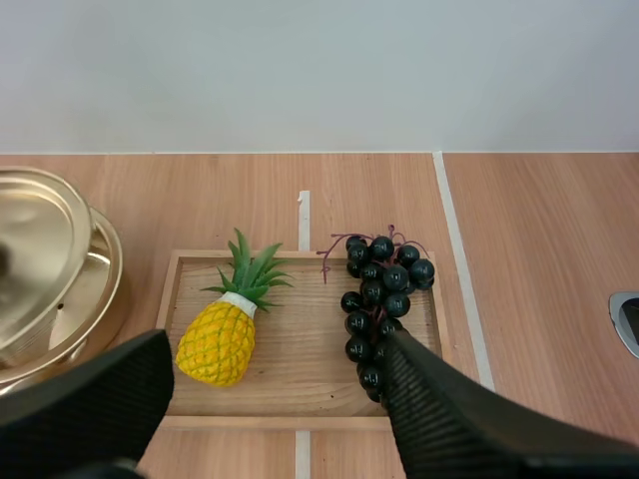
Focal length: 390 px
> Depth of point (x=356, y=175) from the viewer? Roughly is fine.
Approximately 46 centimeters
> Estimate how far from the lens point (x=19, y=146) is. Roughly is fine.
Approximately 46 centimeters
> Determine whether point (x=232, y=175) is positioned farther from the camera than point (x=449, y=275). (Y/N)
Y
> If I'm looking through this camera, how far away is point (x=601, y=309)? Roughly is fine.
Approximately 38 centimeters
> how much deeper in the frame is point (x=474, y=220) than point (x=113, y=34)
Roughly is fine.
Approximately 9 centimeters
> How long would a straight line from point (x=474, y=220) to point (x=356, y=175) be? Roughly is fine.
Approximately 14 centimeters
